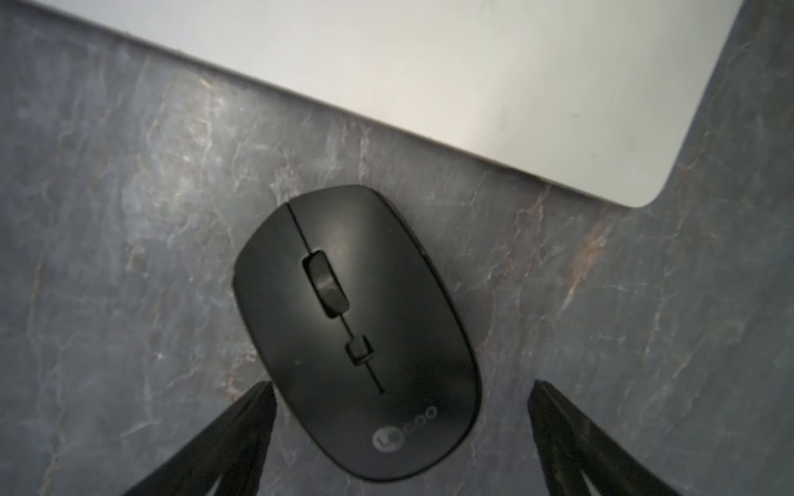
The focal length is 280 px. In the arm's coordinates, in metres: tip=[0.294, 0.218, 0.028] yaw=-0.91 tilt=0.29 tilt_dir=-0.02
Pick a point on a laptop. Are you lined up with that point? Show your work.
Laptop: pixel (560, 88)
Where the gripper would land: (392, 365)
Gap right in the image ≈ 0.051 m
Gap up in the image ≈ 0.095 m
Image right, in the arm's axes = (cos(yaw), sin(yaw)) = (cos(-0.91), sin(-0.91)) = (0.614, -0.790)
Image up, in the arm's axes = (-sin(yaw), cos(yaw)) = (0.790, 0.614)
Move = gap right × image right + gap up × image up = 0.051 × (0.614, -0.790) + 0.095 × (0.790, 0.614) = (0.106, 0.018) m
Goal = tip + move = (0.294, 0.218) + (0.106, 0.018) = (0.400, 0.236) m
Distance to move = √(0.106² + 0.018²) = 0.108 m
Lined up (within 0.02 m)? 0.108 ≥ 0.02, so no
